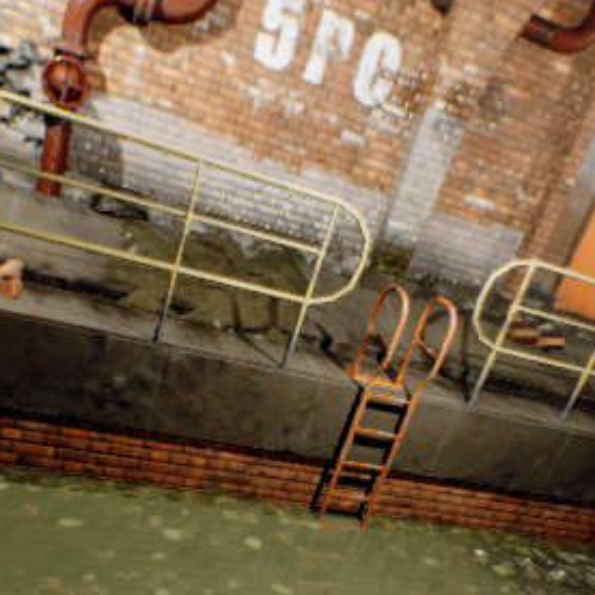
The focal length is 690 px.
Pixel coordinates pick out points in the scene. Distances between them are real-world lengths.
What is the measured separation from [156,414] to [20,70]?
334cm

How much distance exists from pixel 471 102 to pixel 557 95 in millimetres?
1133

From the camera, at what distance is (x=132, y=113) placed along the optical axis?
672 cm

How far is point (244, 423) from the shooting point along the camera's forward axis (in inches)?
209

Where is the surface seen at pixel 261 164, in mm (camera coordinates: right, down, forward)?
(-360, -1221, 7171)

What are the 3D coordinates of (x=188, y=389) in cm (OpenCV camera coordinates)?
(-82, 72, 512)

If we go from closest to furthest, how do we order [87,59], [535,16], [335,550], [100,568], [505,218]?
[100,568] < [335,550] < [87,59] < [535,16] < [505,218]

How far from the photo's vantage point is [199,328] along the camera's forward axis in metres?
5.68

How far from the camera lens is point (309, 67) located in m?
7.05

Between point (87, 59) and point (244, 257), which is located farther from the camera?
point (244, 257)

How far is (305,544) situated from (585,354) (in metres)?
4.52

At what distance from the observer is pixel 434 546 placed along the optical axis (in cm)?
631

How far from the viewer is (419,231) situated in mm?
7627

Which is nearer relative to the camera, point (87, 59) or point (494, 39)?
point (87, 59)

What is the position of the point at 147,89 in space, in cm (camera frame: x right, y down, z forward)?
(-137, -179, 671)

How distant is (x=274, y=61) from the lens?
6.95 m

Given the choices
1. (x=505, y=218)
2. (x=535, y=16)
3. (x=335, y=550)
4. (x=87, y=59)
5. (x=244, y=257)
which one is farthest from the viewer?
(x=505, y=218)

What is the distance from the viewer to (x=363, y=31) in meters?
7.10

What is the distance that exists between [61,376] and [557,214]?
5.76 meters

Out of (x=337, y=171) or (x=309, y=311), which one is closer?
(x=309, y=311)

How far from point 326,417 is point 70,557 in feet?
7.84

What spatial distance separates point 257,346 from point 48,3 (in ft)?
11.0

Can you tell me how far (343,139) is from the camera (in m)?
7.33
